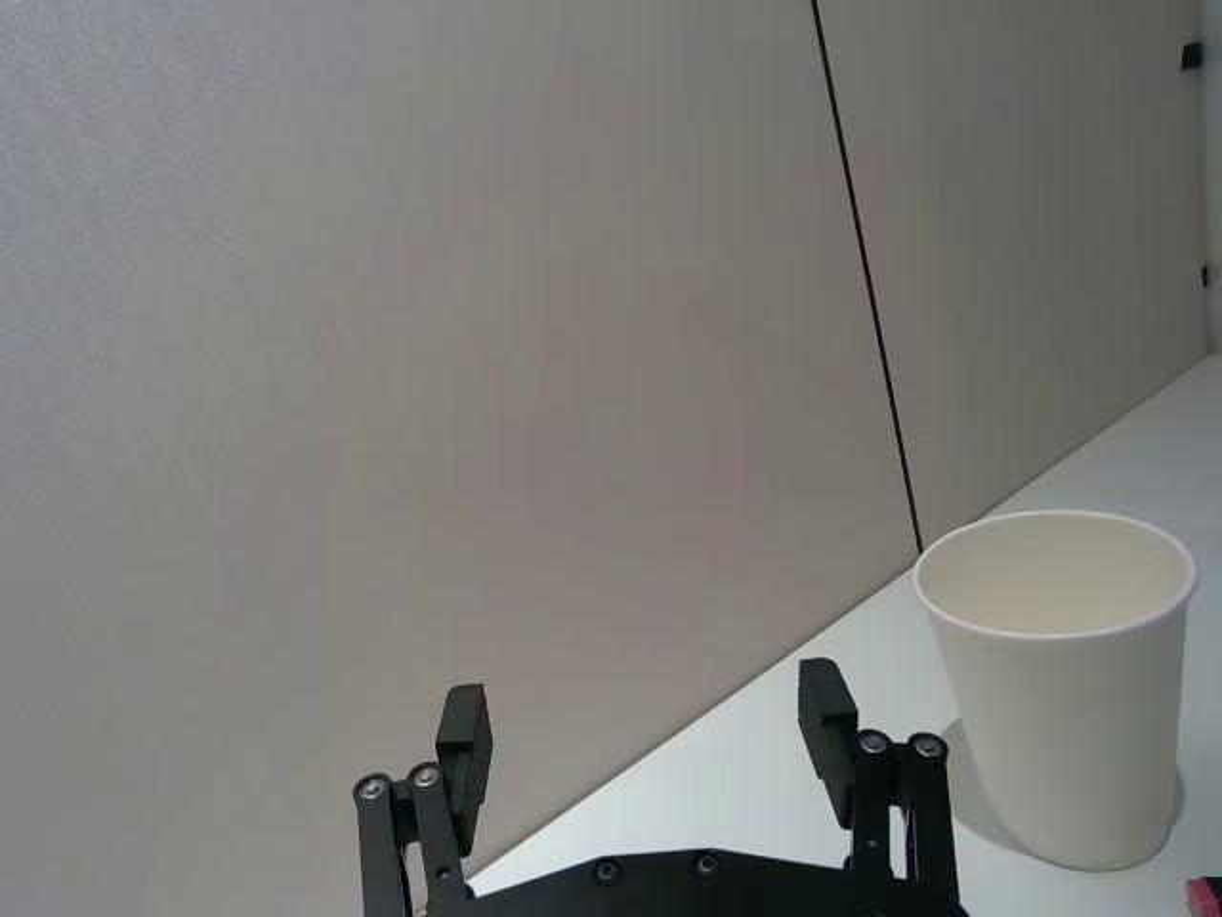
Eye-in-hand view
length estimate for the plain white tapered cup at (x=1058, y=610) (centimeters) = 13
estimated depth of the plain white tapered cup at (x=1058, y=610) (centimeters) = 31
